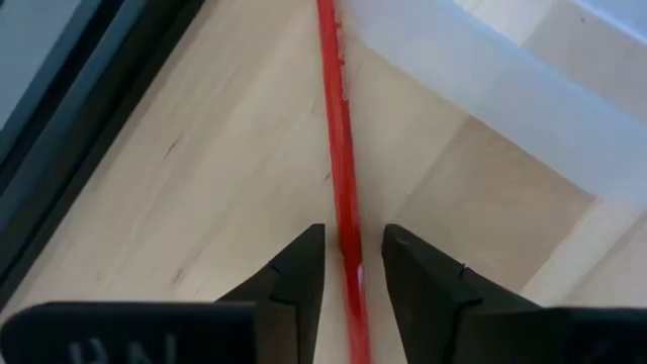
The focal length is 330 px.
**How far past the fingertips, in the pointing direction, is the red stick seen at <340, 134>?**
1.0cm

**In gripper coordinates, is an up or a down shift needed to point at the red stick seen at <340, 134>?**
up

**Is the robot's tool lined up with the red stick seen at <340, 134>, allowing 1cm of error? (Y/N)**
N

